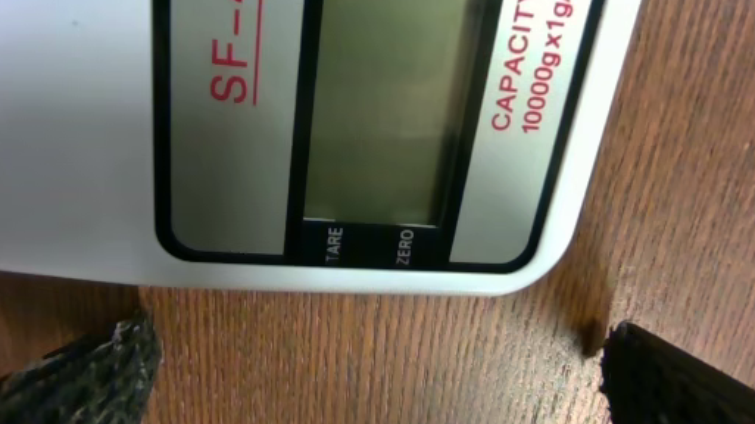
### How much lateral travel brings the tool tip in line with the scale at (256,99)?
Left by 1.6 centimeters.

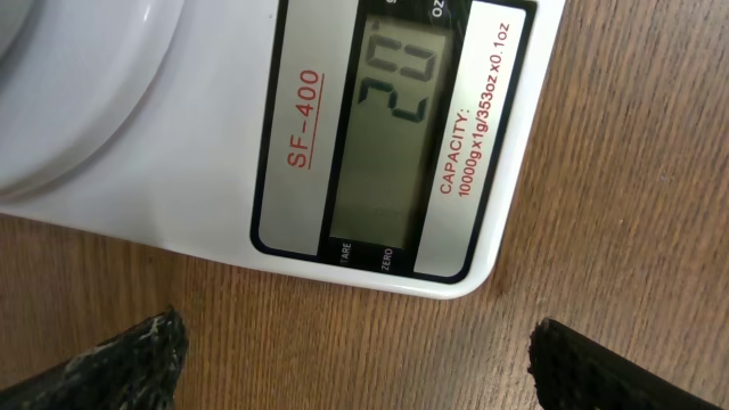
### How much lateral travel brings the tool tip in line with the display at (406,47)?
Right by 1.0 centimeters.

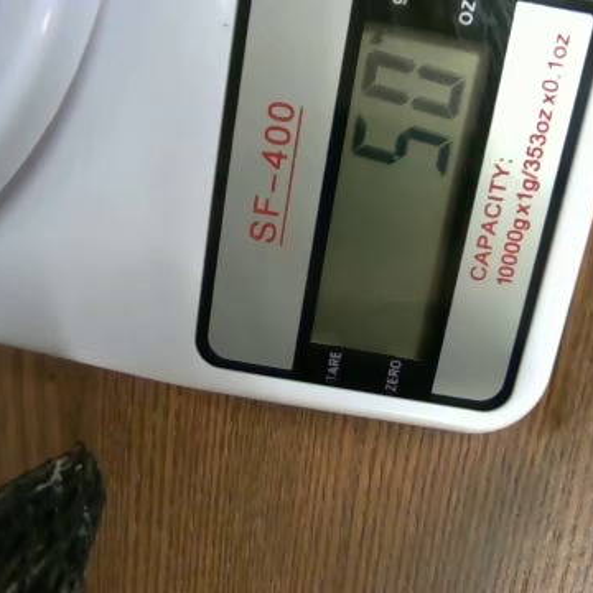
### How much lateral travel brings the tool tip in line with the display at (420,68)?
Right by 1.0 centimeters.

